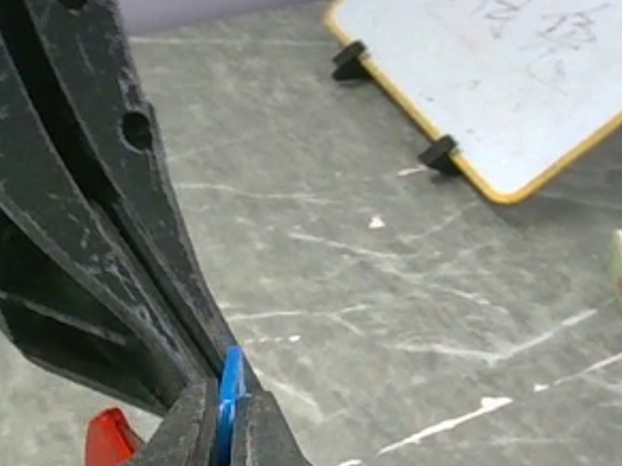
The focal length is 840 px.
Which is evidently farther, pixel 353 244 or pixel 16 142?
pixel 353 244

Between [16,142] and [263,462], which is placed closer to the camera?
[263,462]

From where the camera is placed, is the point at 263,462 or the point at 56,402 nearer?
the point at 263,462

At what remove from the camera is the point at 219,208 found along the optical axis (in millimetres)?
657

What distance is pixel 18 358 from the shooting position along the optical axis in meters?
0.534

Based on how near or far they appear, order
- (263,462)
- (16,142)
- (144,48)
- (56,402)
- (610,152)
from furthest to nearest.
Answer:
(144,48) > (610,152) > (56,402) > (16,142) > (263,462)

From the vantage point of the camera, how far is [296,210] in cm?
66.2

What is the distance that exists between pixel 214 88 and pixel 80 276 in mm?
607

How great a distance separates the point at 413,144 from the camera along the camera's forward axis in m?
0.736

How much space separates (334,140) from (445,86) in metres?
0.102

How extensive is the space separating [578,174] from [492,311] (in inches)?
7.38

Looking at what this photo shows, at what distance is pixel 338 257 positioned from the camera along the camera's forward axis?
24.68 inches

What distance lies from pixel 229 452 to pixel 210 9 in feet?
2.687

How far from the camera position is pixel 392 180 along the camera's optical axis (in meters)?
0.699

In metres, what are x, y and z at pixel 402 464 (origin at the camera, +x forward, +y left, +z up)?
(0.502, -0.055, -0.140)

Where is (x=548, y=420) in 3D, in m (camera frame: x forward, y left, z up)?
(0.536, -0.151, -0.120)

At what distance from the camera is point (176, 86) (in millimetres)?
772

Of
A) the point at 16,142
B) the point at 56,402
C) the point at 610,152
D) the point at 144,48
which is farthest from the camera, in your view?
the point at 144,48

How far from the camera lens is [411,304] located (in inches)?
23.61

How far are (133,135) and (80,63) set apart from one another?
21mm

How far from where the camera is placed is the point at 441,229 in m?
0.659

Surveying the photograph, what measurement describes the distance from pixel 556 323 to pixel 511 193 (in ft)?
0.356

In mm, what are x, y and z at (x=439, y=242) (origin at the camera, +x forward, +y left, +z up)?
(648, -97, -8)
